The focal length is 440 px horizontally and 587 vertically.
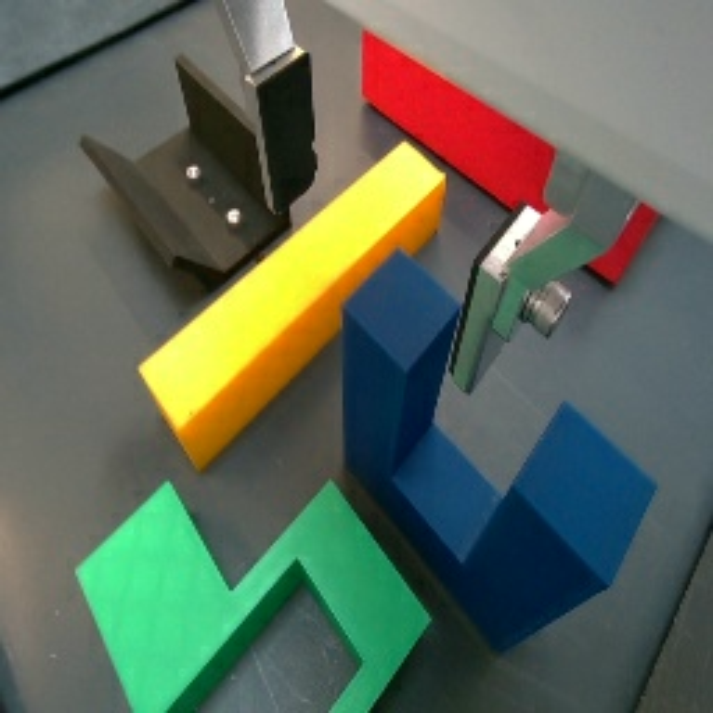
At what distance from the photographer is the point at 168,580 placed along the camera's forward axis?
0.178 m

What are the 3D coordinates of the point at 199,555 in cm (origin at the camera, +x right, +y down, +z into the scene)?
(-6.3, 6.3, 18.3)

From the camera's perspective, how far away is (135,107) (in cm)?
37.2

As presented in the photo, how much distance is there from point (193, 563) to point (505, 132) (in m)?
0.268

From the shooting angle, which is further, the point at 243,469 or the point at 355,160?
the point at 355,160

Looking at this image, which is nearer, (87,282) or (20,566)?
(20,566)

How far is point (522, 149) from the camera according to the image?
285mm

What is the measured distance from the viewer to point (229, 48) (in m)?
0.412

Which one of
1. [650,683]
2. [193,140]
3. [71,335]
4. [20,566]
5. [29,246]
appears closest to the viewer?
[650,683]

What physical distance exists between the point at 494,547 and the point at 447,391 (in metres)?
0.108

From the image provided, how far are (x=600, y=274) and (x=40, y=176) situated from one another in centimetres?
41.4

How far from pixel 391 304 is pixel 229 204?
20.0cm

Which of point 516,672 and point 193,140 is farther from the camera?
point 193,140

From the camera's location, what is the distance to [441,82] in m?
0.306

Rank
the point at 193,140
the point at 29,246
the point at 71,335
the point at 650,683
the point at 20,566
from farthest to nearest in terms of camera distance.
the point at 193,140
the point at 29,246
the point at 71,335
the point at 20,566
the point at 650,683

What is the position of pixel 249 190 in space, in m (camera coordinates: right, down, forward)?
(-0.072, -0.090, 0.313)

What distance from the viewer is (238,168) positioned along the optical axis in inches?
12.32

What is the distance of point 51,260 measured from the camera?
0.968ft

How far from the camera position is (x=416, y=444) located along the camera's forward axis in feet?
0.650

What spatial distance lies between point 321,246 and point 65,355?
0.164 metres

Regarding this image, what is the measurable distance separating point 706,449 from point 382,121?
281mm

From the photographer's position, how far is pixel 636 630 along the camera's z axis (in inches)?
7.79

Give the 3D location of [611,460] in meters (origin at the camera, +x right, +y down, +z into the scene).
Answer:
(0.077, 0.023, 0.126)
